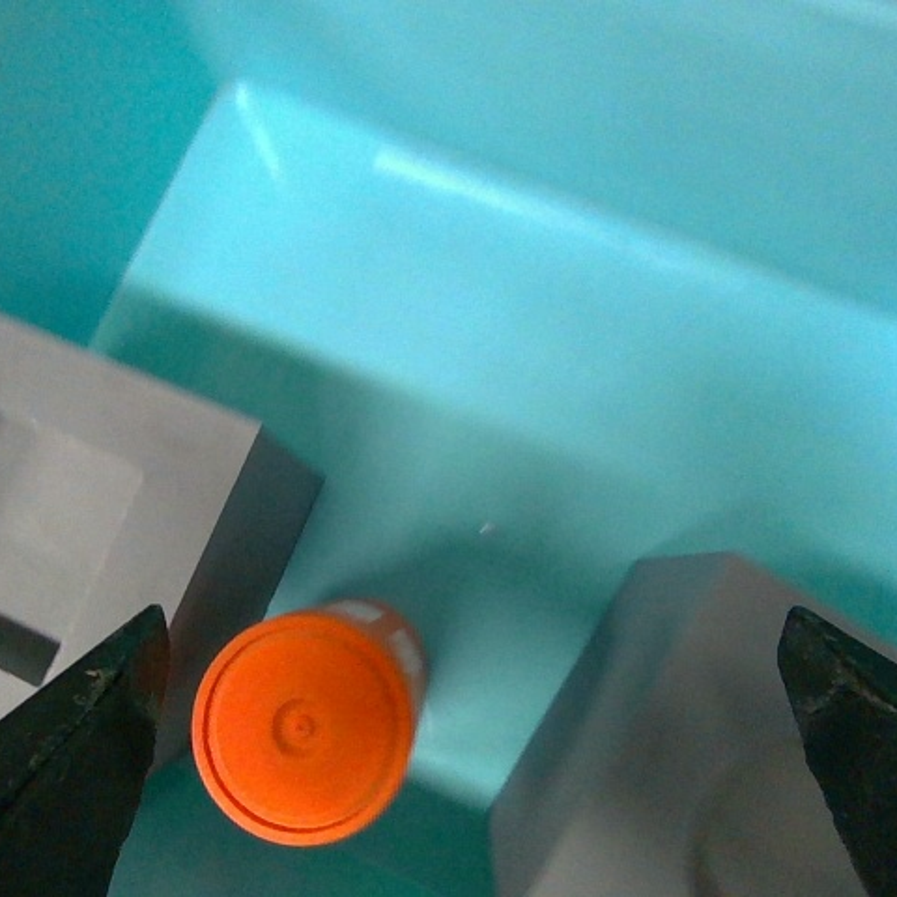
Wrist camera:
Operator: After rotating the image 360 degrees, is the square-recess cube at (21, 535) on the right or left of the cylinder at (305, 726)?
[a] right
[b] left
Robot: [b] left
Operator: Say someone nudges the cylinder at (305, 726) straight toward the middle of the picture. Would it slide right or left?
[a] left
[b] right
Robot: [b] right
Operator: Which image direction, right or left, takes a centred tool away from the square-recess cube at (21, 535)?
[a] right
[b] left
Robot: [a] right
Operator: Measuring distance in pixels from the image's bottom edge, which of the cylinder at (305, 726) or the square-recess cube at (21, 535) is closer?
[a] the square-recess cube
[b] the cylinder
Robot: [b] the cylinder
